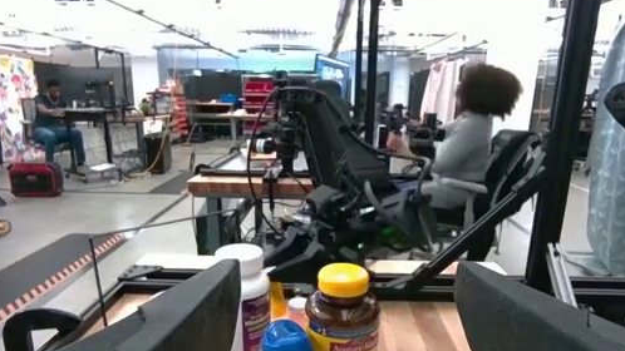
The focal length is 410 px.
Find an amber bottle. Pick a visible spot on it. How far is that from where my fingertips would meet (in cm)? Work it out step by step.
Where the fingertips would meet: pixel (356, 280), depth ≈ 11.0 cm
Amber bottle: pixel (341, 336), depth ≈ 37.1 cm
Forward = object depth − fingertip depth = 37.1 − 11.0 = 26.1 cm
Right of the fingertips ≈ 1.1 cm
Down from the fingertips ≈ 9.7 cm
Straight-line distance = √(forward² + right² + down²) = √(26.1² + 1.1² + 9.7²) = 27.9 cm
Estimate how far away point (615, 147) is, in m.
2.700
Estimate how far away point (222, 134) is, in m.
5.424
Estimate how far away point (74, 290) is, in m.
2.474
